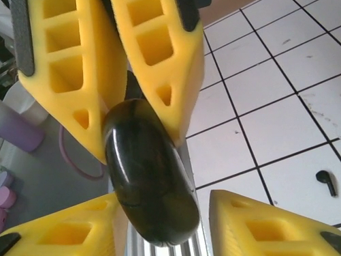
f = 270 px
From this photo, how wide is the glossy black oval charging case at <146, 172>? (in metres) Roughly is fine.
0.02 m
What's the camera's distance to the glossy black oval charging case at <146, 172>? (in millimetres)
69 mm
